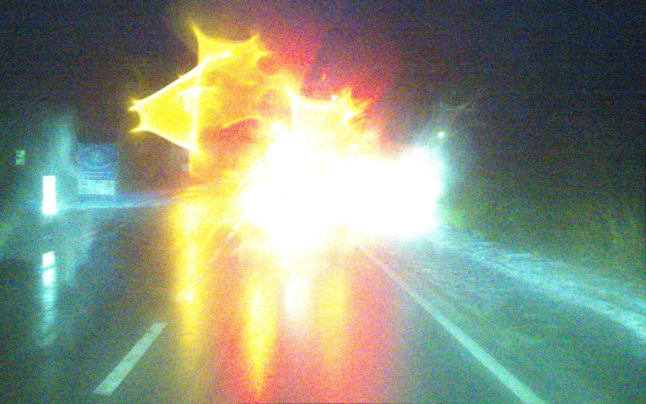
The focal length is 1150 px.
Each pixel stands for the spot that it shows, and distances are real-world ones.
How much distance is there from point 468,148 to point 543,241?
939 cm

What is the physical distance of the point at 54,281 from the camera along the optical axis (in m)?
31.0

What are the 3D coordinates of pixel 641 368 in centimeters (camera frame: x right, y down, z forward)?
(265, 139, 950)

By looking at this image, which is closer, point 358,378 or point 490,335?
point 358,378

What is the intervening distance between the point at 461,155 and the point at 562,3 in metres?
11.1

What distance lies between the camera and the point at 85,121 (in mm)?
31166

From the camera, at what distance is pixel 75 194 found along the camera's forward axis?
31.2m

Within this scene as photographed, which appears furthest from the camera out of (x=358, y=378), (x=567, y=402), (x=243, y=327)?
(x=243, y=327)

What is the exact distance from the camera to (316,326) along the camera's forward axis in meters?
19.9

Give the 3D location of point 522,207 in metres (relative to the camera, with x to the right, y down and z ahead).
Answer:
(4.71, 0.23, 26.92)

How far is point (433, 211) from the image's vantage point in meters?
31.7

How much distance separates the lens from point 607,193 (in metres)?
17.8

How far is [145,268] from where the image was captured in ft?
103

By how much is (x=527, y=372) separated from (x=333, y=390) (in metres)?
1.63

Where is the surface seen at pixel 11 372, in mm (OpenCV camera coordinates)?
(-2457, 1379, 9166)

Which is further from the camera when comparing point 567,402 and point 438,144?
point 438,144

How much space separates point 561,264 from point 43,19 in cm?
2180

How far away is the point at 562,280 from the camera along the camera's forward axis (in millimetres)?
15123

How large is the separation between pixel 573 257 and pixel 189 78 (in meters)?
52.3

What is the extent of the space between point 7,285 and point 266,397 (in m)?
23.9

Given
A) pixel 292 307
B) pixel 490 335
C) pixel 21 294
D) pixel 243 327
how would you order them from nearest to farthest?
pixel 490 335
pixel 243 327
pixel 292 307
pixel 21 294

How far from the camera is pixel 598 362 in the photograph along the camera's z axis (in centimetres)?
965

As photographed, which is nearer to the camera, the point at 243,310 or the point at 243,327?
the point at 243,327
